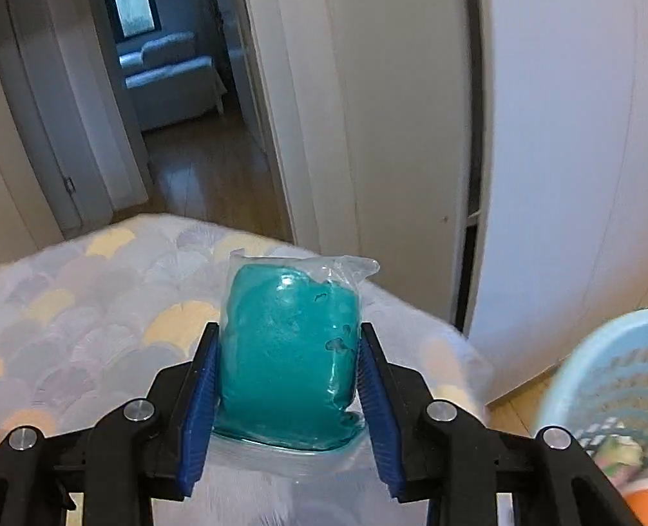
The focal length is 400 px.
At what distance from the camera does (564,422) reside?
7.42 inches

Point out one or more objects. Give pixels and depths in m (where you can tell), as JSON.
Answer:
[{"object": "orange cup", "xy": [647, 512]}, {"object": "open doorway", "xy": [164, 80], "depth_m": 3.097}, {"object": "bedspread", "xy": [67, 331], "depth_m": 0.266}, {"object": "teal clay bag", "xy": [290, 357], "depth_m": 0.107}]

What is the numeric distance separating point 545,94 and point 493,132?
0.103 m

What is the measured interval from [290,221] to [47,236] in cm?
80.6

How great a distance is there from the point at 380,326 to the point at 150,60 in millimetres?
4622

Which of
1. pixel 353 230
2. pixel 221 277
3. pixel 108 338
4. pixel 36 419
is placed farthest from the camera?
pixel 353 230

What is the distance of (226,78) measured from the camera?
3447 millimetres

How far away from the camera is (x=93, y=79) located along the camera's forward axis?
5.649 feet

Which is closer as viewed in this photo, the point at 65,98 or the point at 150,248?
the point at 150,248

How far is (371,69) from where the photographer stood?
70.4 cm

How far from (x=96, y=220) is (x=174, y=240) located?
2.193 meters

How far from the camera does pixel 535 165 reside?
0.477 m

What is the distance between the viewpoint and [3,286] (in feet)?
1.041

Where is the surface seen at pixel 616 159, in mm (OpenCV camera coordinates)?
(520, -169, 541)

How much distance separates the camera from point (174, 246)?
0.335 metres

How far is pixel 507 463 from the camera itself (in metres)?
0.068

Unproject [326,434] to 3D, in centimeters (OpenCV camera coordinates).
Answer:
(0.1, 4.7, 10.2)

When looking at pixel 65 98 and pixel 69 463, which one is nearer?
pixel 69 463
